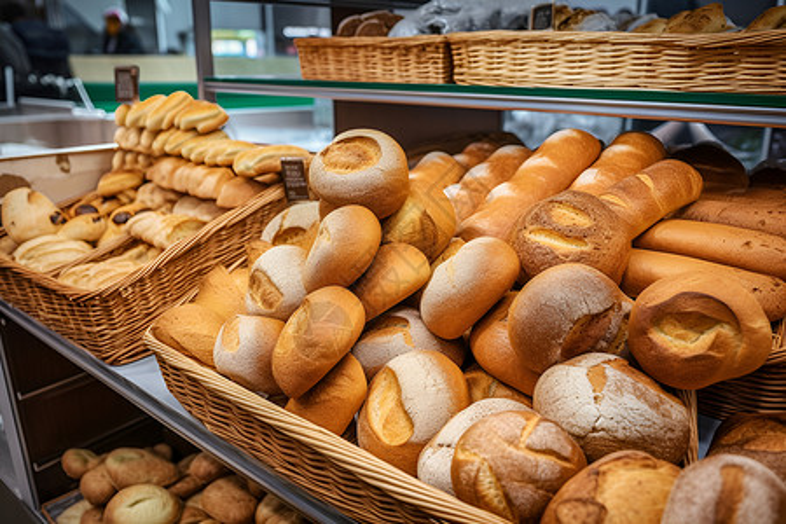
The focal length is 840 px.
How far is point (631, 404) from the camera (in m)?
0.69
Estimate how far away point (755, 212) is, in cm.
85.7
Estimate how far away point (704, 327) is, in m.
0.70
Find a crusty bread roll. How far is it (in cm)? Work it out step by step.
Position in the image: (612, 407)
Edge pixels: (538, 379), (687, 437)
Size in the image = sqrt((687 - 538)**2 + (437 - 379)**2) = 160 px
Actual size ~ 13.1 cm
Distance = focal length * actual size / size in the image = 840 * 13.1 / 160 = 68.8 cm
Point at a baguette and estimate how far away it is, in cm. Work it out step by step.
Position in the image: (533, 182)
Edge pixels: (463, 238), (591, 135)
Size in the image = sqrt((591 - 463)**2 + (238 - 135)**2) = 164 px
Actual size ~ 19.0 cm
Distance = focal length * actual size / size in the image = 840 * 19.0 / 164 = 97.3 cm
